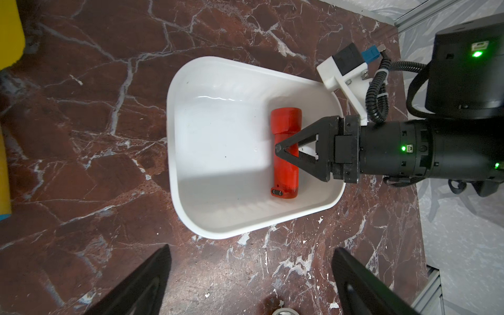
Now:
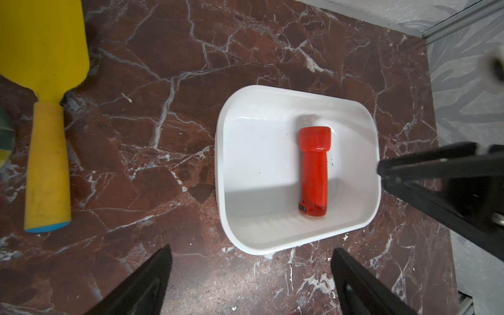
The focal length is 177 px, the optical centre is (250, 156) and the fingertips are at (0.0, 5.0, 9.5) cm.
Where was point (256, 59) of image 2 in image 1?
[224, 41]
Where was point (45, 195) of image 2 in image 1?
out of view
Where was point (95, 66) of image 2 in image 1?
[34, 43]
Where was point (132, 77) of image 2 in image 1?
[81, 57]
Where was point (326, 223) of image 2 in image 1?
[295, 205]
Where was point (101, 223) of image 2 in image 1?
[52, 216]
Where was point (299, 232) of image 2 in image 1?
[267, 215]
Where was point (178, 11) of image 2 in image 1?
out of view
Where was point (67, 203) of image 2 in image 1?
[5, 194]
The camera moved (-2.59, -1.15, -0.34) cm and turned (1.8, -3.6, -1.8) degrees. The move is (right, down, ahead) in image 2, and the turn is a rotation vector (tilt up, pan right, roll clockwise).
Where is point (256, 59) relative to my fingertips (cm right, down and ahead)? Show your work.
Same point in image 1: (224, 41)
Lens distortion: small
With the camera's turn undone = (224, 41) rotated by (-1.8, 3.6, 1.8) degrees = (239, 49)
Parallax in x = 239 - 256 = -17 px
Pixels from centre = 239 - 250 = -11 px
Depth = (focal length * move right - pixels from centre * move ahead) / parallax = (177 * (-2.59) - (-11) * (-0.34)) / (-17) = (-458.43 - 3.74) / (-17) = -462.17 / (-17) = 27.2 cm
Right of the camera ≈ 0.9 cm
Down from the camera ≈ -14.0 cm
Offset = (right, down, depth) - fingertips = (0.9, -14.0, 27.2) - (0.0, 5.0, 9.5) = (0.9, -19.0, 17.7) cm
Is that point where the fingertips would close? no
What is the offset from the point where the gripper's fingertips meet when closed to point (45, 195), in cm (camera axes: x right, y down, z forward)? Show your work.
Same point in image 1: out of view, so can't triangulate
Depth by eye ≈ 14.0 cm
Right of the camera ≈ -16.3 cm
Down from the camera ≈ 2.9 cm
Offset = (right, down, depth) - fingertips = (-16.3, 2.9, 14.0) - (0.0, 5.0, 9.5) = (-16.3, -2.1, 4.5) cm
Is that point where the fingertips would close? no
